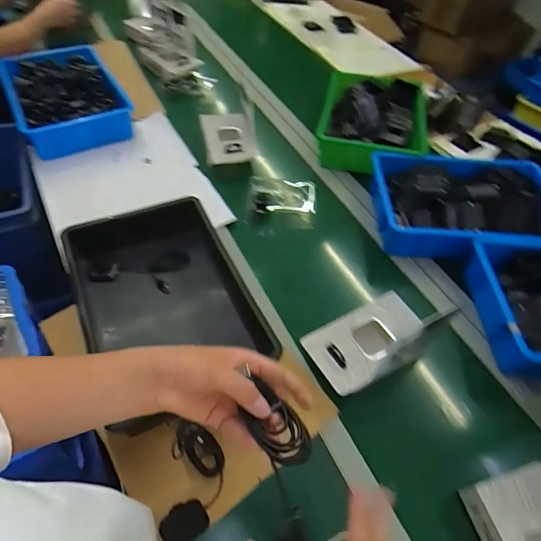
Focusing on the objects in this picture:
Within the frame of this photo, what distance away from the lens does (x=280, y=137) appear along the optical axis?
1096mm

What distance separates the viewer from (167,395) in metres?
0.34

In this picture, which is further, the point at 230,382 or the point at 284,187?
the point at 284,187

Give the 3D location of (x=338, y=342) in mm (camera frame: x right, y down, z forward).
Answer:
(117, 125, 671)

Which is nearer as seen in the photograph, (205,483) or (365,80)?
(205,483)

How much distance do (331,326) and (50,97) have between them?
3.087 feet

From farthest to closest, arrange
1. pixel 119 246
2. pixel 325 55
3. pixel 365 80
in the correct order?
pixel 325 55
pixel 365 80
pixel 119 246

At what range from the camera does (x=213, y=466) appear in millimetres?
571

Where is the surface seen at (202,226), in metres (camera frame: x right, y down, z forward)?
(-0.147, -0.094, 0.836)

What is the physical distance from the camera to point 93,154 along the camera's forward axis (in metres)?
1.05

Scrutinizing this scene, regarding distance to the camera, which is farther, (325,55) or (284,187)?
(325,55)

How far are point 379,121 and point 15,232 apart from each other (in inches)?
38.96

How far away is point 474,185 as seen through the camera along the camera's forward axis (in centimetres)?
91.5

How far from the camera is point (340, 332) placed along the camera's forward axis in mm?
679

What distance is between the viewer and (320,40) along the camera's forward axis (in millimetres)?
1625

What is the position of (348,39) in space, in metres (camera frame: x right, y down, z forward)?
(0.332, -0.980, 1.672)

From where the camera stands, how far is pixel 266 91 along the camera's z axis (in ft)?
4.26

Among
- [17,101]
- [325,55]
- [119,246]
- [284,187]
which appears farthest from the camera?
[325,55]

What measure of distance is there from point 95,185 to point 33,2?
957 millimetres

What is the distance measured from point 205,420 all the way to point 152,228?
1.799 feet

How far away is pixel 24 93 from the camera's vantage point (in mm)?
1093

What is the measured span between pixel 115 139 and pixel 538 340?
3.570ft

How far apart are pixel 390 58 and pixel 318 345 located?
1.50 m
